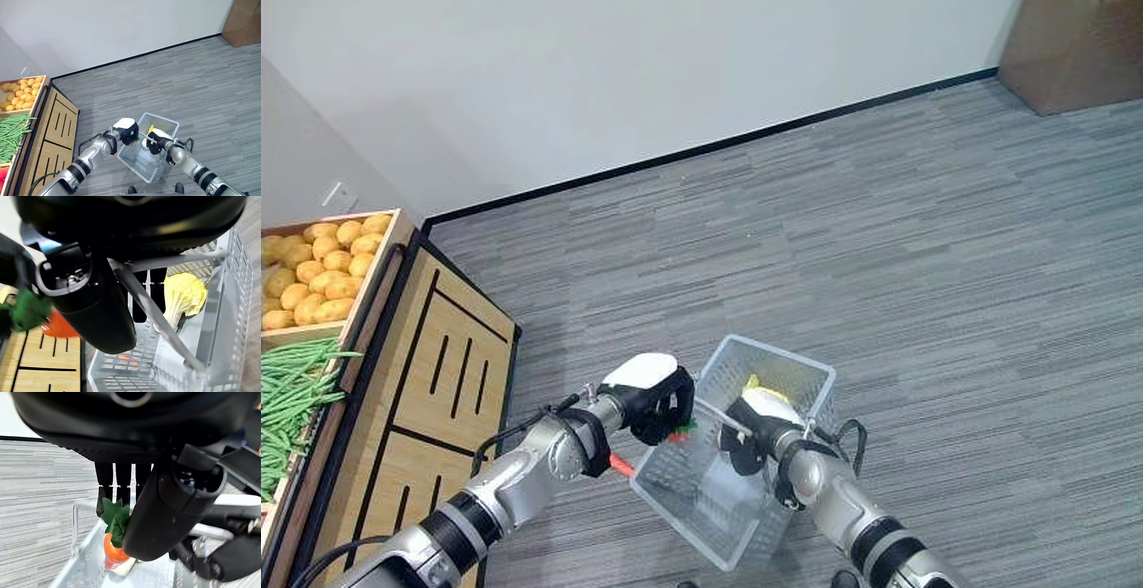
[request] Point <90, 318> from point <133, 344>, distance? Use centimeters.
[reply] 4.5 cm.
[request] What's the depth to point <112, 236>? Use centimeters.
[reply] 6.1 cm.
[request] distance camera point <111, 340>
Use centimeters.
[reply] 7.8 cm.
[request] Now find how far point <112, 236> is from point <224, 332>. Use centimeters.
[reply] 22.2 cm.
